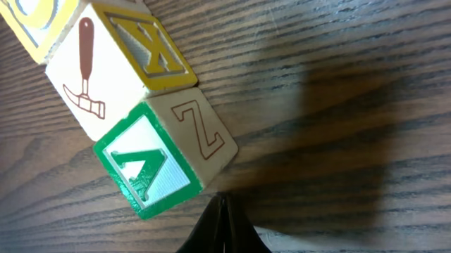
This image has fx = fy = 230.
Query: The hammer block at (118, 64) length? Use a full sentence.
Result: In the real world, the longest dimension of the hammer block at (118, 64) is about 0.042 m.
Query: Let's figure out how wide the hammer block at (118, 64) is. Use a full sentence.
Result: The span of the hammer block at (118, 64) from edge to edge is 0.029 m.
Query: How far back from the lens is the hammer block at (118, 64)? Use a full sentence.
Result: The estimated depth of the hammer block at (118, 64) from the camera is 0.064 m.
